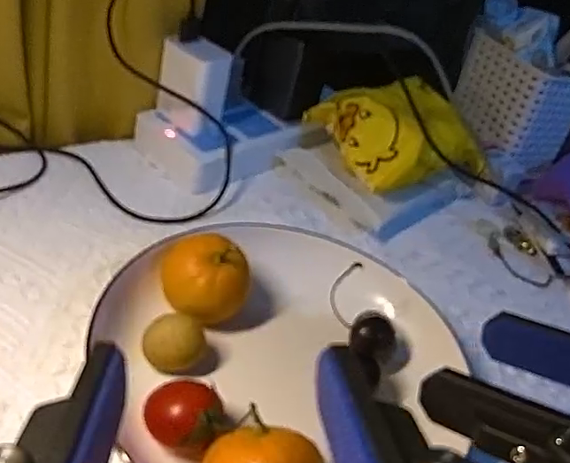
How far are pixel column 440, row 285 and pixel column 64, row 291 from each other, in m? 0.227 m.
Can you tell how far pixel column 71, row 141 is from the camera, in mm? 354 mm.
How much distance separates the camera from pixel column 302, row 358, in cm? 25.9 cm.
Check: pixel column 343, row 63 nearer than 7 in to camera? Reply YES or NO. NO.
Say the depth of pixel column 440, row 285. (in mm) 340 mm.
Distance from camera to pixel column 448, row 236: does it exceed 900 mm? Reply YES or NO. NO.
